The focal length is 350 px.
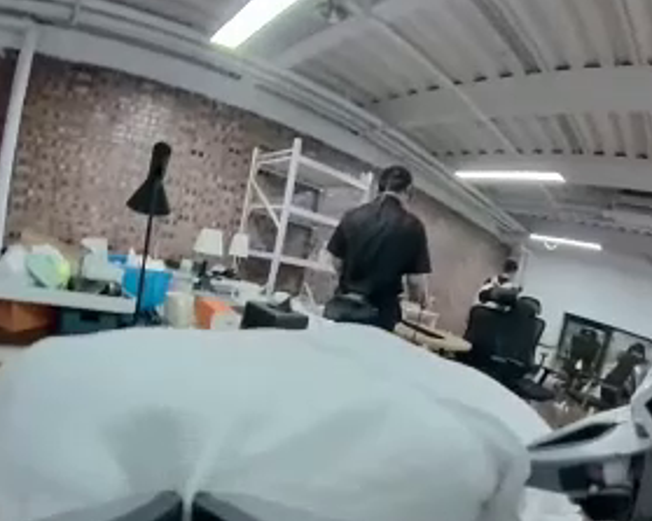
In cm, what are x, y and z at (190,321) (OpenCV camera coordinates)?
(-37.6, 17.0, 95.0)

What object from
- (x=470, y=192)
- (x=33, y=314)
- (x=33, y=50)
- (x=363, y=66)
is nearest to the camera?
(x=33, y=314)

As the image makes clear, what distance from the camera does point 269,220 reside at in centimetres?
356.8

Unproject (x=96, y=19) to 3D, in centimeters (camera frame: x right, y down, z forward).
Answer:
(-143.7, -185.0, 201.2)

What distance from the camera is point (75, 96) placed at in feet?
7.382

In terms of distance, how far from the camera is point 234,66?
2847 mm

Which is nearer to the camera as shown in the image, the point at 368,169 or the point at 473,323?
the point at 473,323

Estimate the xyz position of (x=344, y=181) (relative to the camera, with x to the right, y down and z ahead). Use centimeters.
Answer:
(18.2, -71.5, 339.3)

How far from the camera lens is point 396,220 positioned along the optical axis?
1.770 meters

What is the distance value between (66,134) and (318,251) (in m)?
2.697

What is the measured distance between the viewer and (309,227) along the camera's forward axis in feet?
12.821

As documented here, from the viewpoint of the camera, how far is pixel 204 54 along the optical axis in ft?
8.645

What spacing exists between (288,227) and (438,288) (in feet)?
10.329

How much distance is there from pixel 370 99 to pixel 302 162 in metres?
1.710

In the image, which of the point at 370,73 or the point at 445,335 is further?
the point at 370,73

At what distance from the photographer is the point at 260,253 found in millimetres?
3097

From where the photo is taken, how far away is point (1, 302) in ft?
1.745

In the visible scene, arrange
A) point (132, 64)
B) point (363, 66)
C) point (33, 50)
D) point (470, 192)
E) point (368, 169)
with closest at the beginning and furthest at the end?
point (33, 50), point (132, 64), point (363, 66), point (368, 169), point (470, 192)

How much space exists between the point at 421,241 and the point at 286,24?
2186mm

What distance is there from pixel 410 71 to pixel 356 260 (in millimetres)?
2533

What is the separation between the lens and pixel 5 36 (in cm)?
178.7

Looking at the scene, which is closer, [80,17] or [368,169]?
[80,17]

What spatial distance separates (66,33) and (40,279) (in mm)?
2748
